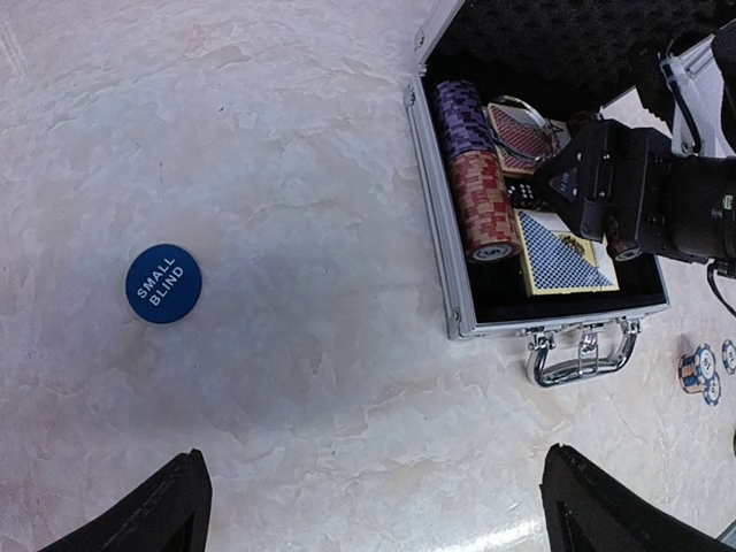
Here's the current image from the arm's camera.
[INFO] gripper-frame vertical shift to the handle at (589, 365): Down 8.4 centimetres.
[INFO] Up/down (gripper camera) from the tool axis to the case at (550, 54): Up.
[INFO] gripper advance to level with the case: 27.3 centimetres.
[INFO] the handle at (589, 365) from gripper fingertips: 22.8 centimetres.
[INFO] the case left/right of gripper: Right.
